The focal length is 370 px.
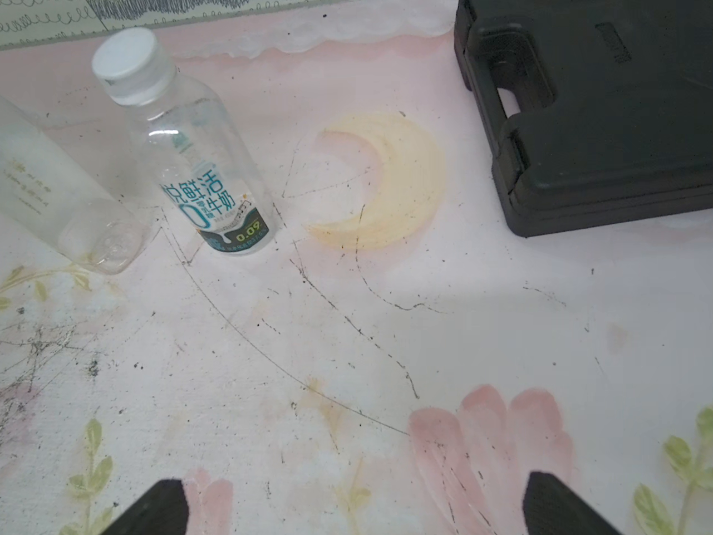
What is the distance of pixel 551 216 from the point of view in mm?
275

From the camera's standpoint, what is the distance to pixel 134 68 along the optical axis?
0.20 meters

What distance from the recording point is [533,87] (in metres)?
0.32

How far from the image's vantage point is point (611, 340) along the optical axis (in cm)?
26.5

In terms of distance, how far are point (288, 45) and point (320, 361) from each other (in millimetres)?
368

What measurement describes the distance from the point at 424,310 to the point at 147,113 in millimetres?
224

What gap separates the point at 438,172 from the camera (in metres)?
0.35

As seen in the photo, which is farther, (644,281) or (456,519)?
(644,281)

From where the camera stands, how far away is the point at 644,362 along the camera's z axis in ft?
0.84

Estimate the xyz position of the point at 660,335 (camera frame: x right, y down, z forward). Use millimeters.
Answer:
(211, 45, 262)

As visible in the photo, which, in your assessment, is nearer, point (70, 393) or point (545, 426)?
point (545, 426)

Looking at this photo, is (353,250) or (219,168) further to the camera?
(353,250)

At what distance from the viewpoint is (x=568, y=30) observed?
31.2 centimetres

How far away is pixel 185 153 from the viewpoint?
240 mm

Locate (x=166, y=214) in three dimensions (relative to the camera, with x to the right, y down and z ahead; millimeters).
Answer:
(-192, -49, 376)

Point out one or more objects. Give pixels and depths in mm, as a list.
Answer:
- white cap [125, 55]: 209 mm
- bottle [12, 171]: 253 mm

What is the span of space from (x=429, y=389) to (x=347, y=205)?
16.9 cm

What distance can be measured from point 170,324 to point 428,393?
0.22 metres
